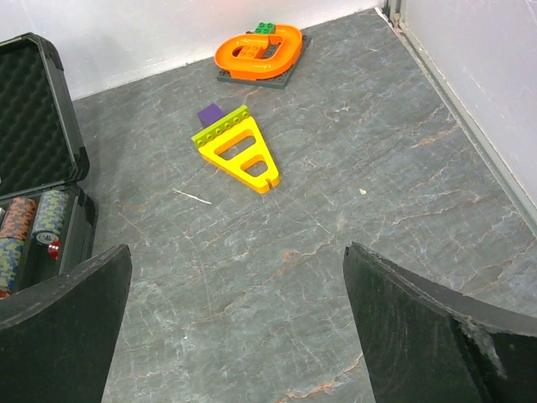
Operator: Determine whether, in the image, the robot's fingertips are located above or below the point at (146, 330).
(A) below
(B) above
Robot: (B) above
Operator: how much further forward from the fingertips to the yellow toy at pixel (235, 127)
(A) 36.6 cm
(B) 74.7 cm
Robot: (A) 36.6 cm
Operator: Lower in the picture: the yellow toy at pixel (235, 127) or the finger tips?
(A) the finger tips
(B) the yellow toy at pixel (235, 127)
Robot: (A) the finger tips
